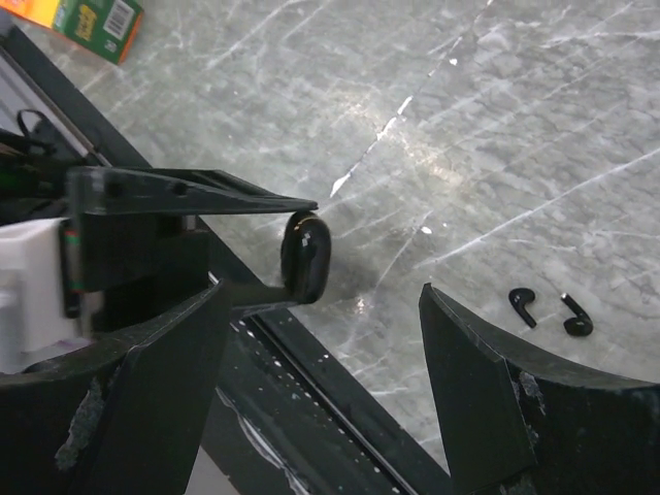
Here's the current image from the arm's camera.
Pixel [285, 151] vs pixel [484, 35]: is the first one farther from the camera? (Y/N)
Y
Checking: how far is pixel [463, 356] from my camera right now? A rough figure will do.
97 millimeters
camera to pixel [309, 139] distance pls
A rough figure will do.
373 millimeters
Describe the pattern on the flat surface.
It has a marble-like pattern of pale streaks and veins on grey.
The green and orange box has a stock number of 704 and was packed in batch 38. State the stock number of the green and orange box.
The stock number of the green and orange box is 704.
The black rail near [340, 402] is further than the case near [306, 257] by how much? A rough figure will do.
116 millimeters
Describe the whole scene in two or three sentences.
A grey, marble-look surface holds two small black earbuds on the right and part of a green and orange box in the top left corner. On the left, a black mechanical gripper holds a glossy, rounded black object above a long dark edge that runs diagonally. Two dark gripper fingers reach in from the bottom of the view.
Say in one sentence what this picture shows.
The picture shows a black gripper holding a shiny, rounded black object over a grey surface, with a pair of earbuds lying nearby.
